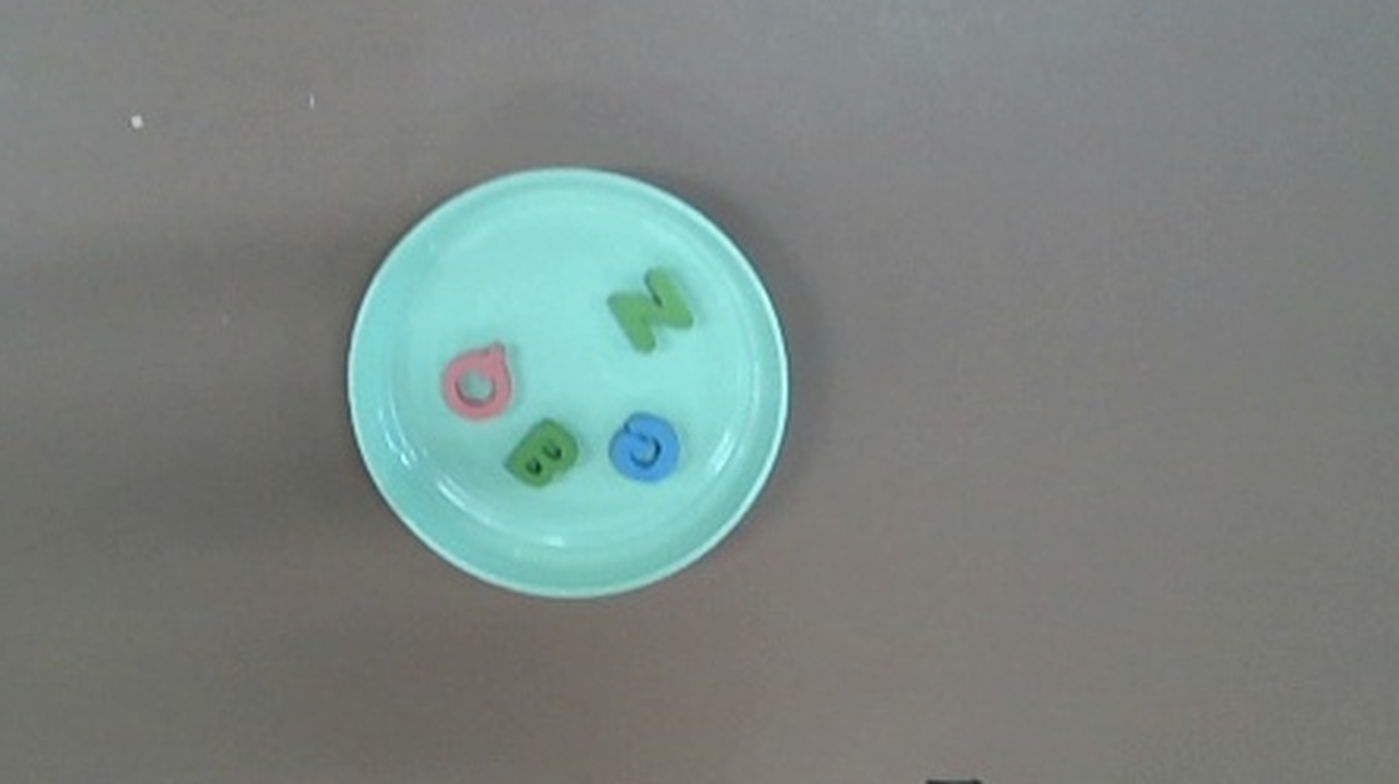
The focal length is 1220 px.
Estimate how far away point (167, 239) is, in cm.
56.2
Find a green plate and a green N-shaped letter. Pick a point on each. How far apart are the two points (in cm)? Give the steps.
Green plate: at (566, 362), depth ≈ 56.7 cm
Green N-shaped letter: at (650, 312), depth ≈ 55.6 cm
Offset in the image plane ≈ 4.6 cm
Depth offset = 56.7 - 55.6 = 1.1 cm
Straight-line distance = sqrt(offset in the image plane^2 + depth offset^2) = sqrt(4.6^2 + 1.1^2) = 4.7 cm
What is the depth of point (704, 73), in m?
0.539
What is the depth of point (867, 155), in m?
0.546
